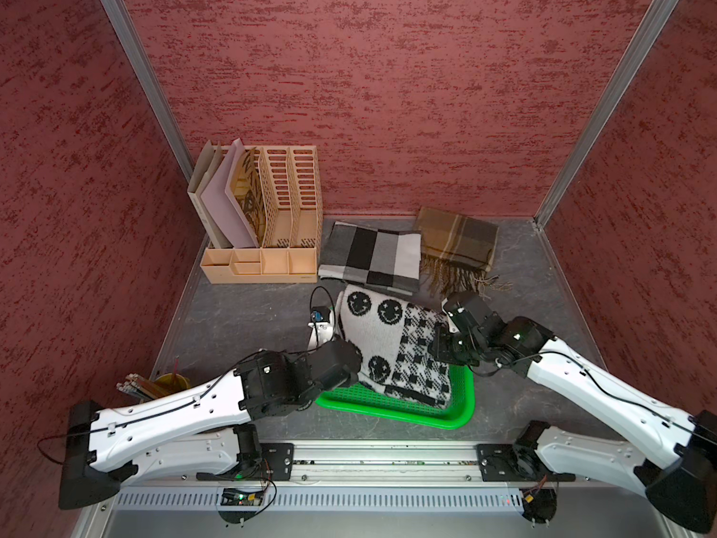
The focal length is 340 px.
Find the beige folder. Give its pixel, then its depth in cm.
(217, 239), 99.3 cm
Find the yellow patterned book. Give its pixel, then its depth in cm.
(246, 191), 100.9 cm
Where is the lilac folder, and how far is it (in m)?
(229, 220), 0.990 m
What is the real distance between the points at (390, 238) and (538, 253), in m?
0.492
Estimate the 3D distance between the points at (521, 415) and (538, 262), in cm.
50.7
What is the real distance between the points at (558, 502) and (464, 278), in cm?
56.8
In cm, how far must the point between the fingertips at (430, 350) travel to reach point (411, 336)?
5.2
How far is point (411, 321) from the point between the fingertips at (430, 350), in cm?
7.6
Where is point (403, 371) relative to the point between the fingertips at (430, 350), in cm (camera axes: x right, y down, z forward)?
-6.5, 4.2, -1.8
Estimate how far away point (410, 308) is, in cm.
82.3
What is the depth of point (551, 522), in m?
0.689
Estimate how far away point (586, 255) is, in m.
1.037
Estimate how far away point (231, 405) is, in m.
0.453
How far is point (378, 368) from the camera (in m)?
0.773
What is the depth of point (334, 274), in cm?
104.7
